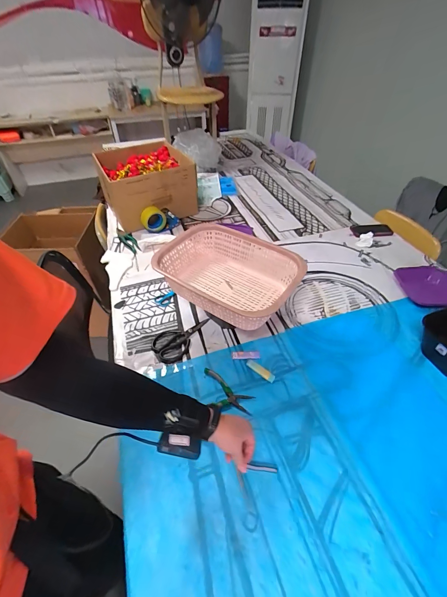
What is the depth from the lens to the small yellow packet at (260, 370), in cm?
74.2
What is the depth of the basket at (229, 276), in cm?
79.2
